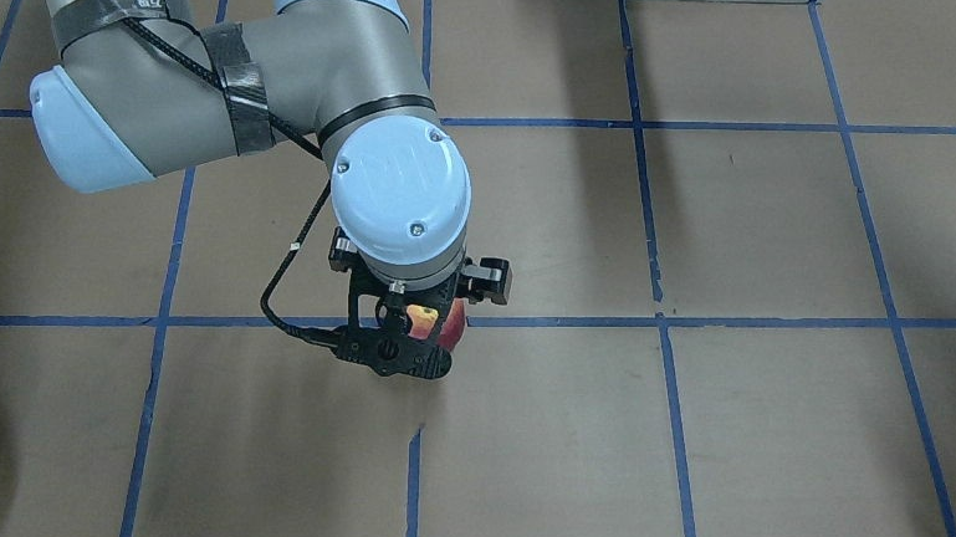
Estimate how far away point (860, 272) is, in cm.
90.3
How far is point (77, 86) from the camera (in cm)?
48.5
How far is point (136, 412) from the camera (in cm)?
79.7
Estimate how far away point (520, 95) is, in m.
1.00
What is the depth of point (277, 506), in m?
0.76
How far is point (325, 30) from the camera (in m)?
0.52
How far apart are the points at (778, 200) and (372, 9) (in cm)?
57.7
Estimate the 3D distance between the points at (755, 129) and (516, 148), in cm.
27.6
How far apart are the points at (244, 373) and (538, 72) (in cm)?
46.6
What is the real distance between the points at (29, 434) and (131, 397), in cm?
9.0
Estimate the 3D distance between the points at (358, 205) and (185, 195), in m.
0.50
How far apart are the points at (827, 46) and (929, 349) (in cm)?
38.4
